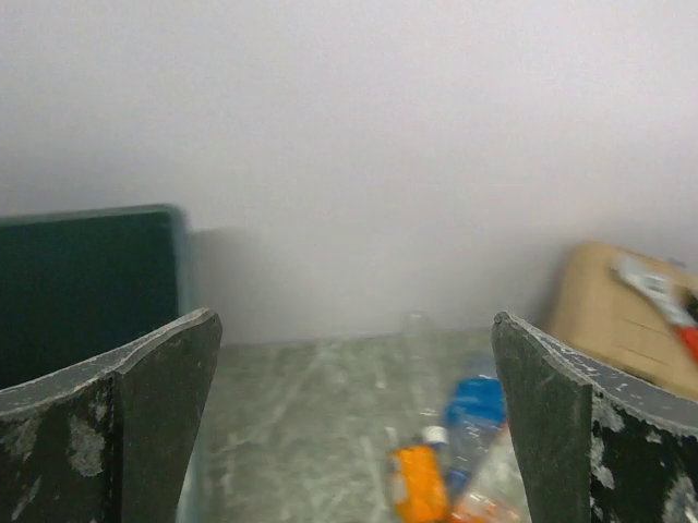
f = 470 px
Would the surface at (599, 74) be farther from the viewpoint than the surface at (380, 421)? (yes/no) no
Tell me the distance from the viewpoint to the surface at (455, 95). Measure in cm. 51.6
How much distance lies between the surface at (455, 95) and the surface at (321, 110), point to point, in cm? 14.9
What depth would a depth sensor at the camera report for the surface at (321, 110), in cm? 51.1
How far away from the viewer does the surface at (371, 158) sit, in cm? 55.9
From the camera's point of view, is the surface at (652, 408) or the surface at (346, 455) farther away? surface at (346, 455)
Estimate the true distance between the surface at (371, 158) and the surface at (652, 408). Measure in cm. 50.9
